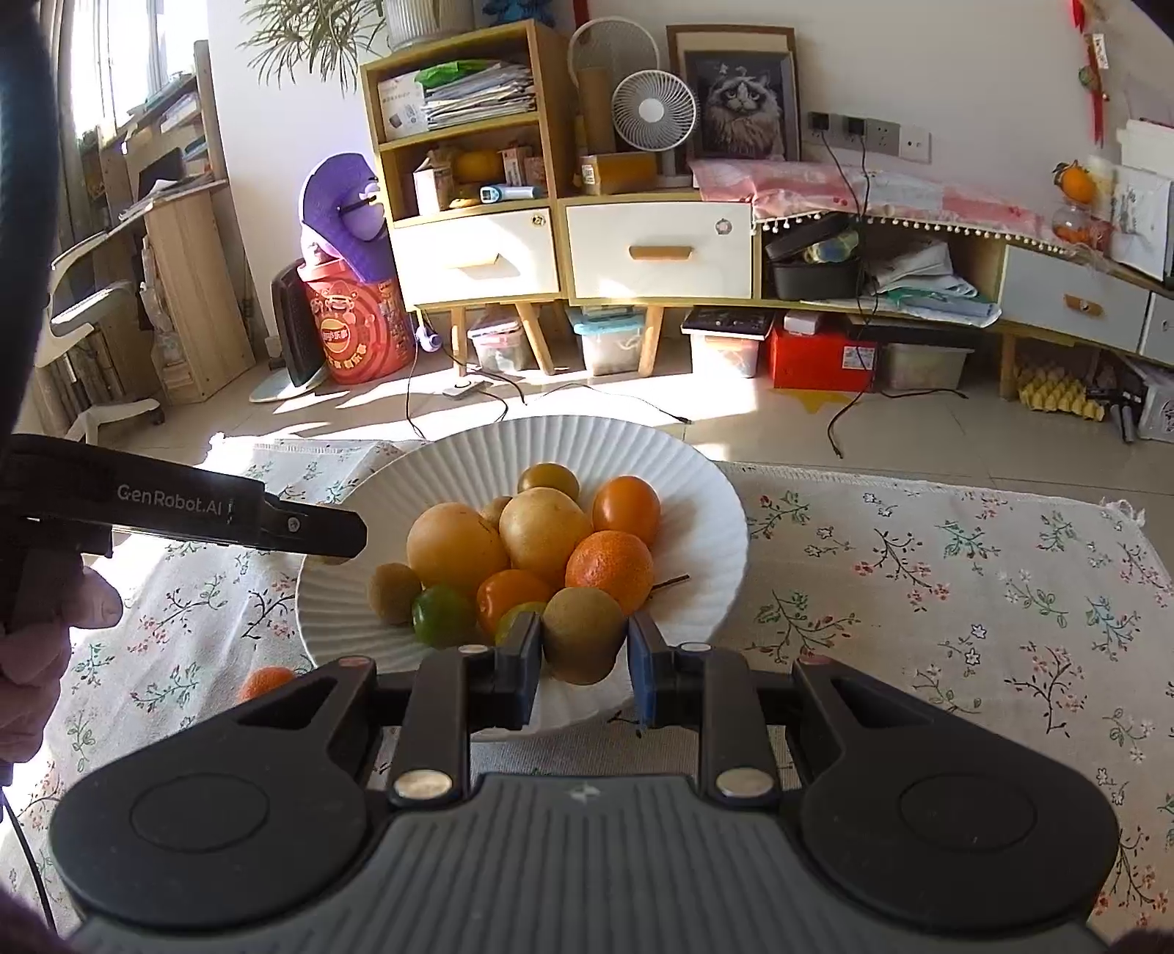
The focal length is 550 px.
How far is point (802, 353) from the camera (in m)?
1.017
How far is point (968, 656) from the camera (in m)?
0.196
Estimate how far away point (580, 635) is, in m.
0.135
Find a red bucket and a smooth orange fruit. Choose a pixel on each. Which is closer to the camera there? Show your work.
Red bucket: pixel (365, 329), depth: about 125.6 cm
Smooth orange fruit: pixel (613, 561), depth: about 20.8 cm
Compare the depths: 20.8 < 125.6
Closer: smooth orange fruit
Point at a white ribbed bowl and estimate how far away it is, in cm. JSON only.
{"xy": [703, 541], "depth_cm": 23.4}
